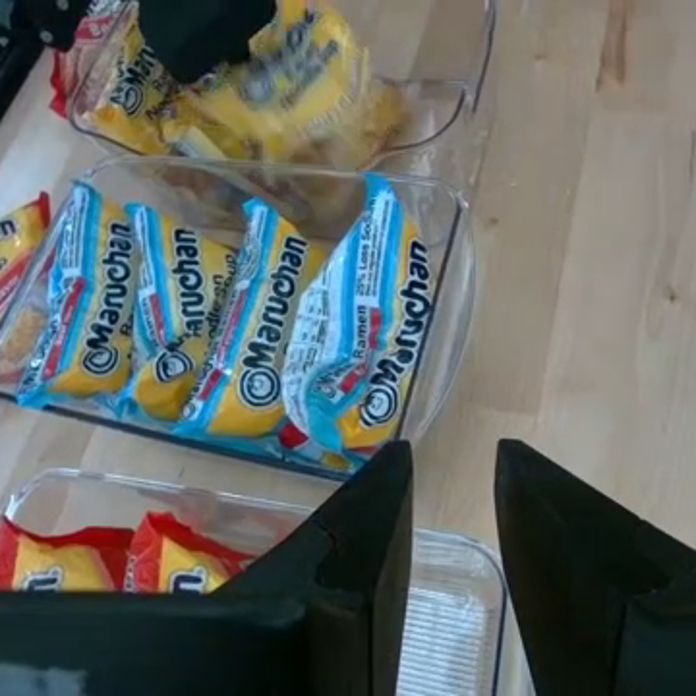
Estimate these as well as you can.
Measured against the yellow packet at (234,406), does the red Maruchan packet at (70,561) sit left or right in the frame?
=> Left.
Relative to the photo, should the red Maruchan packet at (70,561) be pushed down or up so it arrives at the yellow packet at (234,406)?
=> Up.
